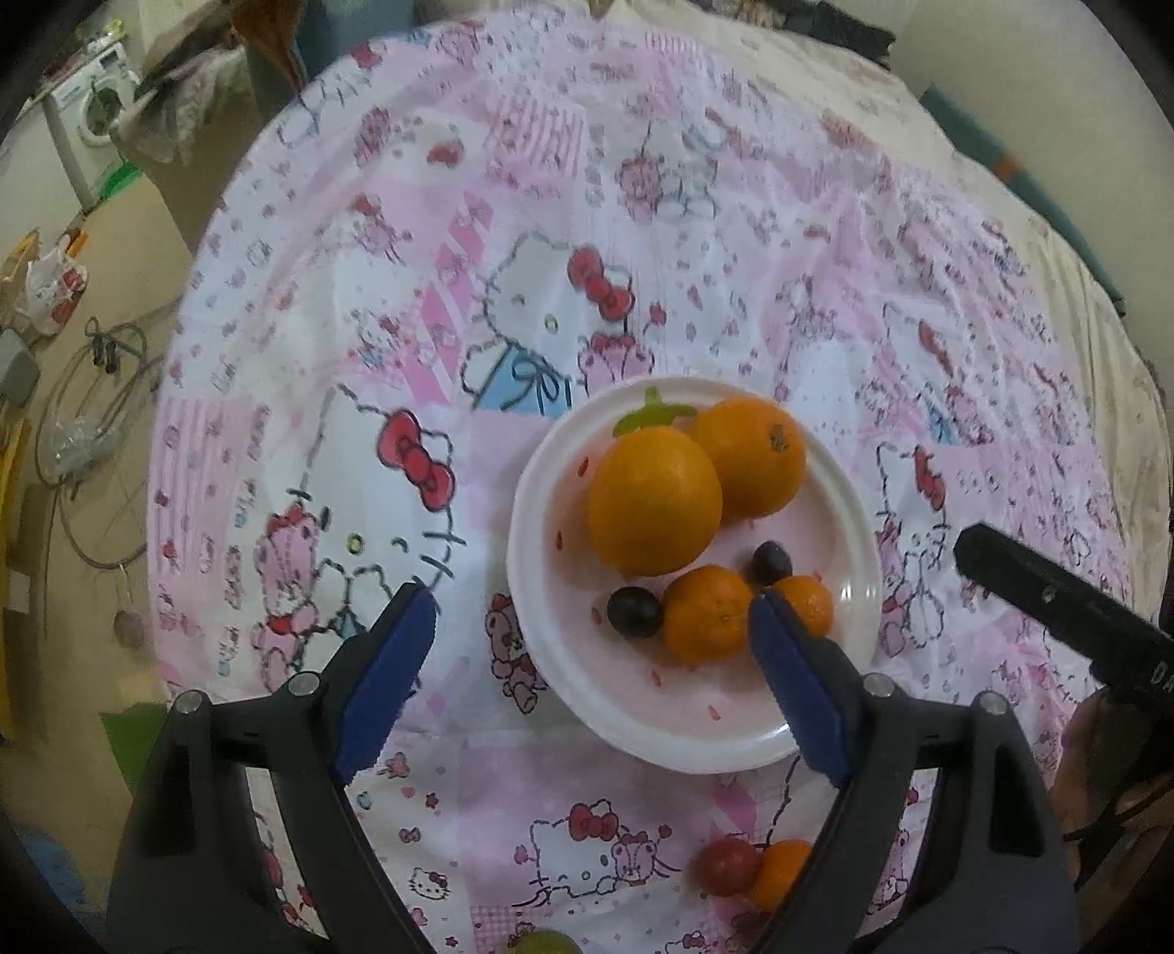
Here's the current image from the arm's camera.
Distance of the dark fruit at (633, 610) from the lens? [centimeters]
18.4 cm
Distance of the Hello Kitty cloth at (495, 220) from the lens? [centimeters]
26.2 cm
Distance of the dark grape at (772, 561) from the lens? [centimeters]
21.0 cm
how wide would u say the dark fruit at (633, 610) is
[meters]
0.024 m
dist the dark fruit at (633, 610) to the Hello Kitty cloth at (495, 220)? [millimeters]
251 mm
